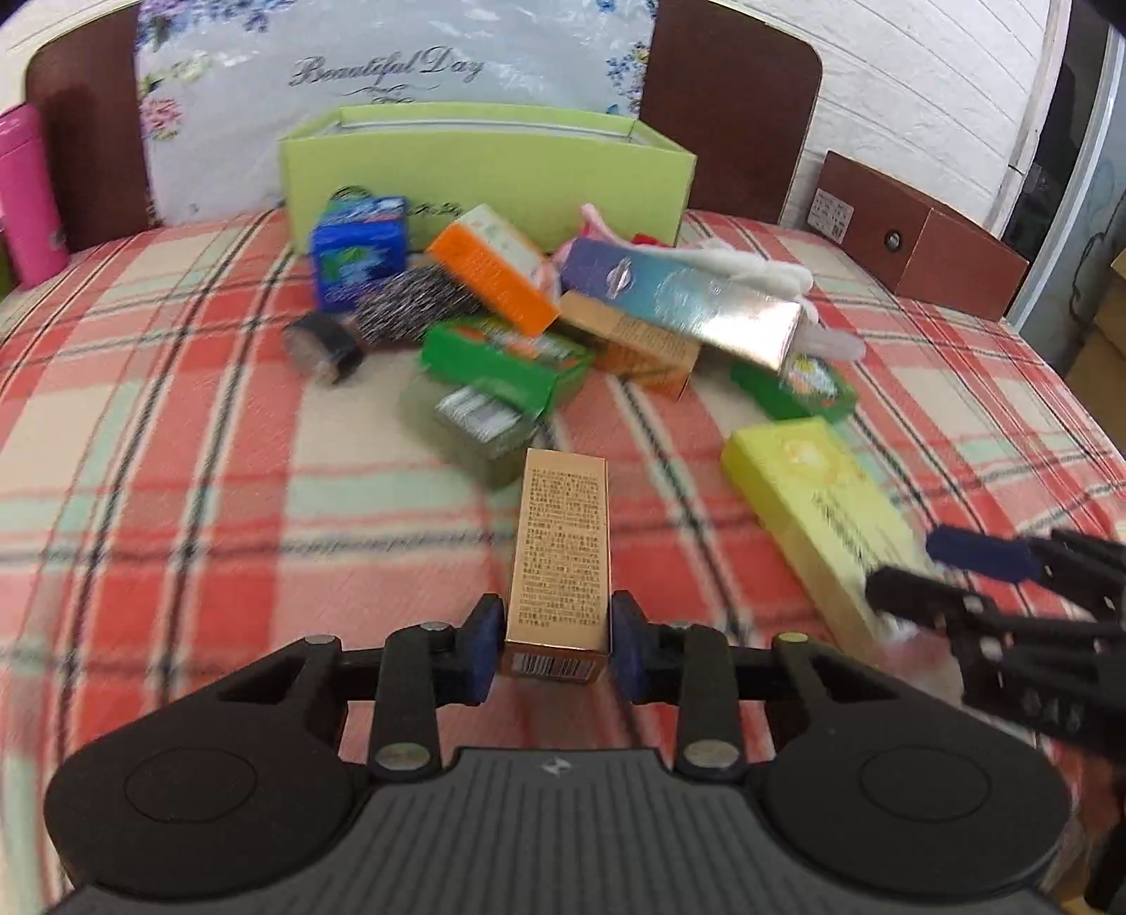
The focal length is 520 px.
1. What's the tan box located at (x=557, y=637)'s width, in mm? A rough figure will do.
27
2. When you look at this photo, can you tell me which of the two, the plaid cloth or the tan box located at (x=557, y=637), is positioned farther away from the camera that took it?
plaid cloth
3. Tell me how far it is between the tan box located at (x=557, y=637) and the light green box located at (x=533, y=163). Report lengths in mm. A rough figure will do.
290
